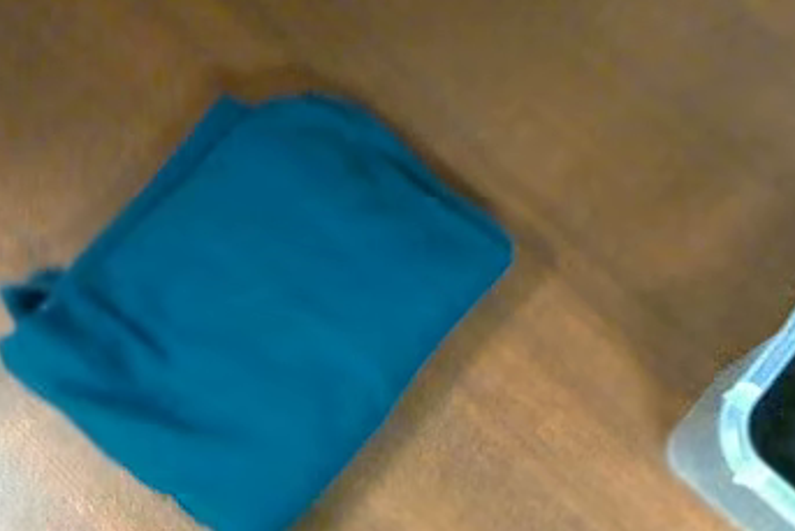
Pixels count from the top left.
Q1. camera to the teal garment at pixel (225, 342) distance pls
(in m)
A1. Its depth is about 0.403 m.

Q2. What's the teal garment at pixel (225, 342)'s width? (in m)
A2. I'd put it at 0.241 m.

